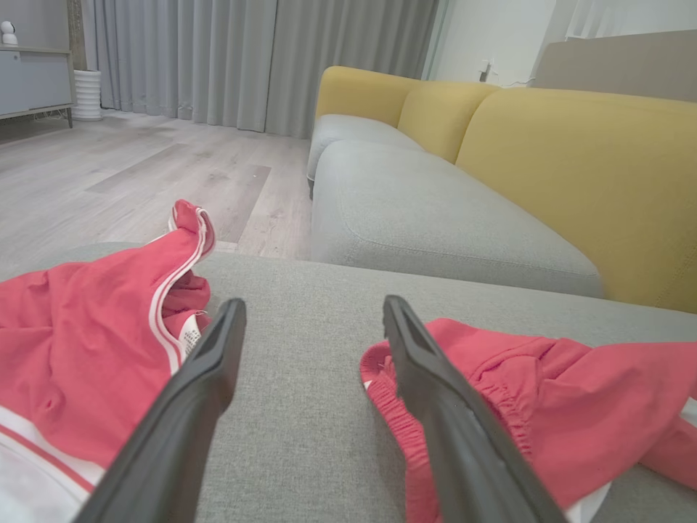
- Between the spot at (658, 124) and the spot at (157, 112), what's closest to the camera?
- the spot at (658, 124)
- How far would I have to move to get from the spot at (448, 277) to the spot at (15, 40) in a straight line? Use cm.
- 322 centimeters or so.
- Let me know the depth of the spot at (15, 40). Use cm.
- I'd estimate 213 centimeters.
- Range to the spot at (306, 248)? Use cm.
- It's roughly 137 centimeters from the lens.
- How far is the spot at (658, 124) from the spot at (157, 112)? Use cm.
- ~388 centimeters
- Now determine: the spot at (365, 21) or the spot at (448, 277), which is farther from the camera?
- It's the spot at (365, 21).
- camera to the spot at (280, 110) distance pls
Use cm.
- About 357 centimeters from the camera.
